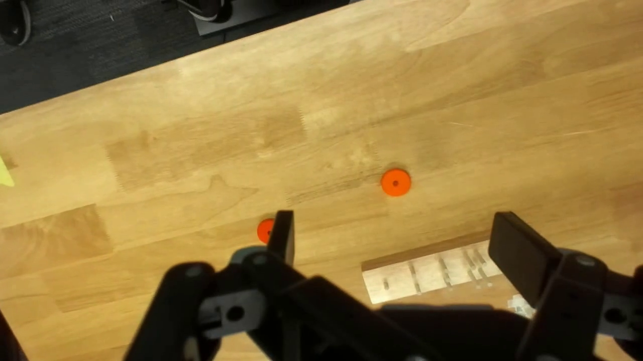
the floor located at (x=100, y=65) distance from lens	1246 mm
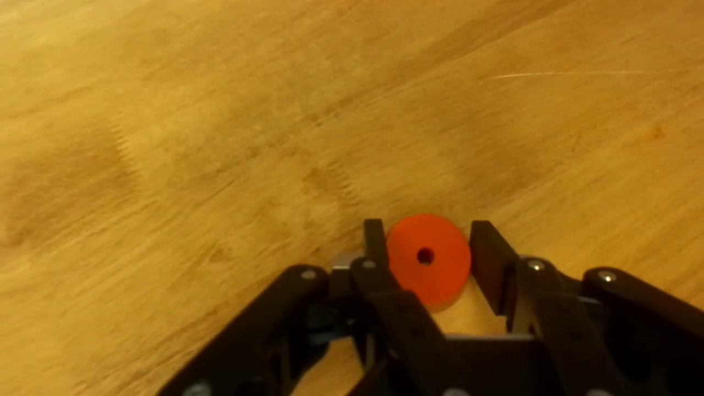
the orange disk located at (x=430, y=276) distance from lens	166 mm
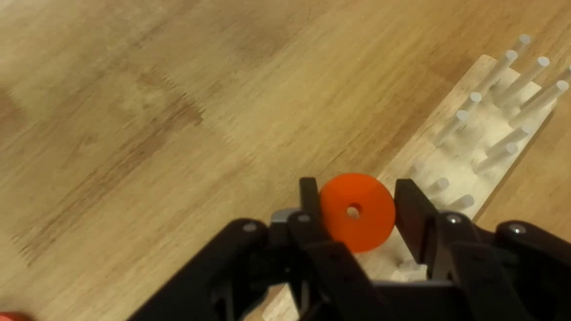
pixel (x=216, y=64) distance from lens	256 mm
